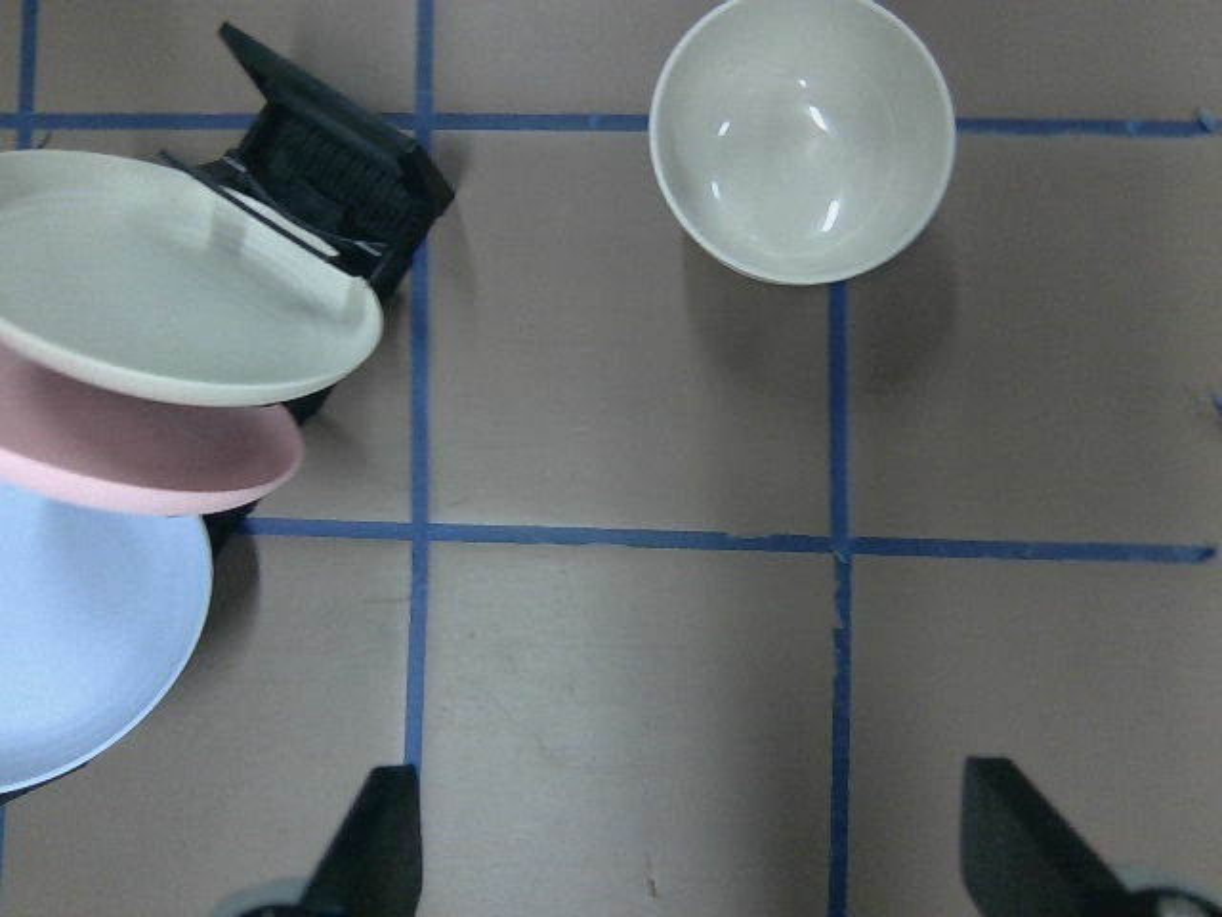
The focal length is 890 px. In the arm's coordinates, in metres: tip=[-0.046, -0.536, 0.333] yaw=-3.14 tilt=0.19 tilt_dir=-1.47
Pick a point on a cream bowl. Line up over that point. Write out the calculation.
Cream bowl: pixel (804, 113)
Going straight down, the gripper lands at: (656, 610)
Error right in the picture ≈ 0.088 m
Error up in the picture ≈ 0.275 m
Picture right, in the arm's axes = (cos(yaw), sin(yaw)) = (cos(-3.14), sin(-3.14)) = (-1.000, -0.002)
Picture up, in the arm's axes = (-sin(yaw), cos(yaw)) = (0.002, -1.000)
Move = error right × picture right + error up × picture up = 0.088 × (-1.000, -0.002) + 0.275 × (0.002, -1.000) = (-0.087, -0.275) m
Goal = tip + move = (-0.046, -0.536) + (-0.087, -0.275) = (-0.133, -0.811) m
Length of the move = √((-0.087)² + (-0.275)²) = 0.288 m
Lined up to begin with (within 0.02 m)? 0.288 ≥ 0.02, so no
